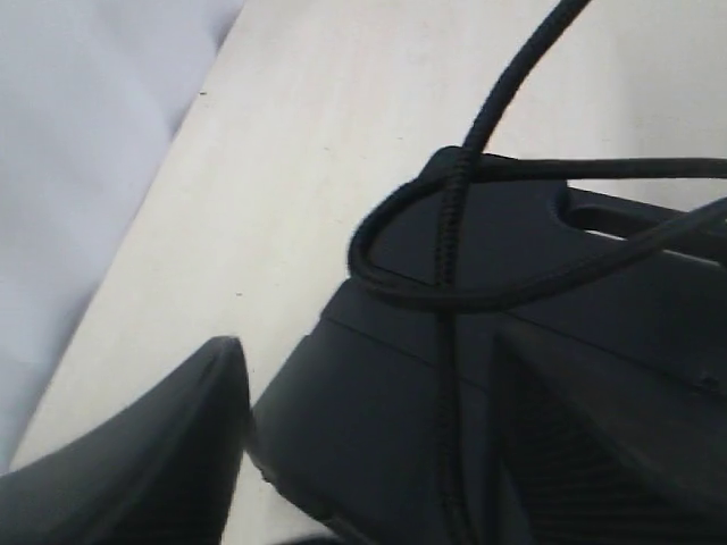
For the spot at 653,152 and the spot at 474,353, how much farther from the camera is the first?
(A) 16.9 centimetres
(B) 11.5 centimetres
Answer: B
For the spot at 125,232 and the spot at 386,500, how much farther from the camera is the first?
(A) 24.4 centimetres
(B) 47.9 centimetres
Answer: A
For the spot at 661,77 and the spot at 560,204, how much farther from the camera is the first?
(A) 11.2 centimetres
(B) 42.9 centimetres
(C) 27.4 centimetres
(D) 17.5 centimetres
Answer: A
Tell me the distance from the viewpoint to the spot at 312,340.
(A) 27.6 centimetres
(B) 57.8 centimetres
Answer: A
How far is the spot at 125,232 located from the spot at 661,77?
(A) 23.6 centimetres
(B) 13.1 centimetres
(C) 7.3 centimetres
(D) 42.4 centimetres
Answer: D
Estimate, in the real 3D scene, the distance from the spot at 312,340 to the spot at 653,152.
(A) 25.0 centimetres
(B) 5.5 centimetres
(C) 53.0 centimetres
(D) 11.7 centimetres
Answer: A
